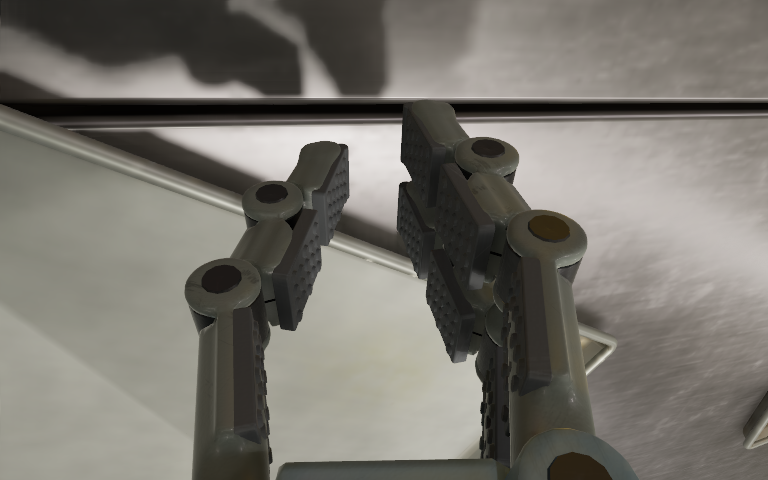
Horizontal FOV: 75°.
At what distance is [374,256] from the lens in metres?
0.20

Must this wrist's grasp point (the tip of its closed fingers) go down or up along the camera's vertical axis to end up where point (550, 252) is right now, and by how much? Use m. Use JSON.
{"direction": "down", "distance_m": 0.019}

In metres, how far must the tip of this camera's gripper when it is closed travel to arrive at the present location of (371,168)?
0.05

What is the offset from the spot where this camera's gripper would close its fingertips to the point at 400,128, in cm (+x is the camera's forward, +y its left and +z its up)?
(4.1, -0.9, 2.5)

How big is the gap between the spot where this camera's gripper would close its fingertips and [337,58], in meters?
0.05

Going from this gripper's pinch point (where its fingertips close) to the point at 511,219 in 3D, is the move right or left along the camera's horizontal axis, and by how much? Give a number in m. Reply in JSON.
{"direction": "right", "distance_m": 0.028}

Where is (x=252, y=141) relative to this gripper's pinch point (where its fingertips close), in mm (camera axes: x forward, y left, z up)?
(28, 43, 18)

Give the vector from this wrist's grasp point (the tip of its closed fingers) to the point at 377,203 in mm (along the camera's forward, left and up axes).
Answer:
(59, 0, -2)

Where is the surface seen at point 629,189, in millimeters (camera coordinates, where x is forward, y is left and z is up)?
(242, -119, 24)

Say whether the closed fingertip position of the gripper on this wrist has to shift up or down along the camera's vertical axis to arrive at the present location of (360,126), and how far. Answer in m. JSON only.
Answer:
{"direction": "up", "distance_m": 0.025}

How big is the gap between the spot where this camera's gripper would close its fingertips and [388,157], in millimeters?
50

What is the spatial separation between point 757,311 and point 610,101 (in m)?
0.25

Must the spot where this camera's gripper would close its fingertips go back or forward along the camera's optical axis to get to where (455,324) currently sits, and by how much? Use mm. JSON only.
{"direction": "back", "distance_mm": 28}

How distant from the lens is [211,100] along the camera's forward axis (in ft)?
0.53

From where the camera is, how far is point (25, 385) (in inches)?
8.06

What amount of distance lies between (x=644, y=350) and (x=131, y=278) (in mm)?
321

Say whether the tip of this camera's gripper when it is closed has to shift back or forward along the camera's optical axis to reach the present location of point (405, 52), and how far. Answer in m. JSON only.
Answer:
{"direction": "forward", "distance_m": 0.024}

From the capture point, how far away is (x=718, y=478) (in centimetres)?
58.0

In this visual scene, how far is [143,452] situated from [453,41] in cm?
24.2

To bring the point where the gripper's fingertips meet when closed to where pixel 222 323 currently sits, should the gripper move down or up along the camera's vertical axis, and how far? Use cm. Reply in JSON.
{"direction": "down", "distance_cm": 3.2}
